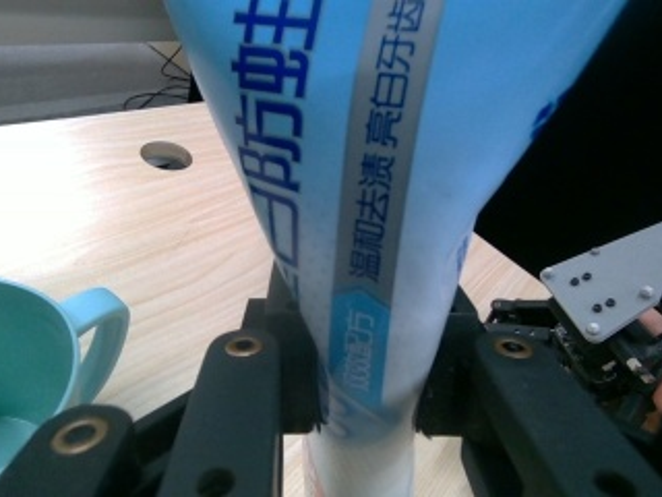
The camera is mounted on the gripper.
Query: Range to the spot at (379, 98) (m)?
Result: 0.053
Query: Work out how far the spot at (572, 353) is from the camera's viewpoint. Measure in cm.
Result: 29.0
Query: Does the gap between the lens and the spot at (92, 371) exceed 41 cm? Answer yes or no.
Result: no
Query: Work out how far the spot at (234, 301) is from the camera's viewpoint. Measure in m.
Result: 0.333
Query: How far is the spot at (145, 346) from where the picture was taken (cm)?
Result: 28.0
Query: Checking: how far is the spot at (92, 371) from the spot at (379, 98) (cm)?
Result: 22.1
